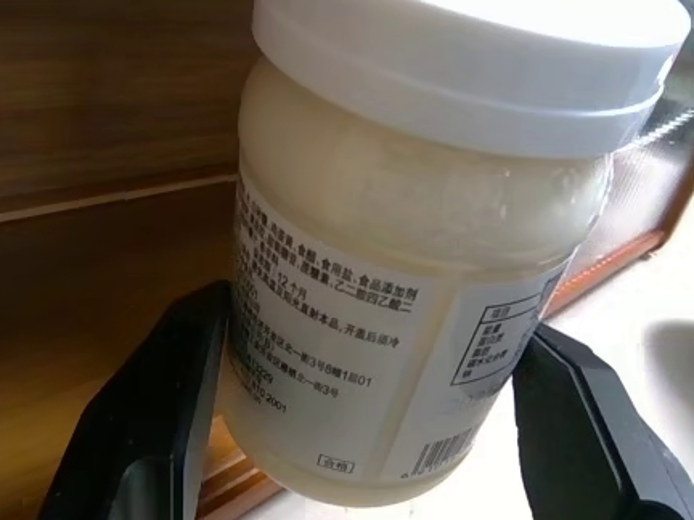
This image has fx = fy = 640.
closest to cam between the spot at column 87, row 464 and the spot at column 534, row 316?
The spot at column 87, row 464

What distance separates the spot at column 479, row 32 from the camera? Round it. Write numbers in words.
Six centimetres

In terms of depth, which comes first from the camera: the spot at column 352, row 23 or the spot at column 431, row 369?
The spot at column 352, row 23

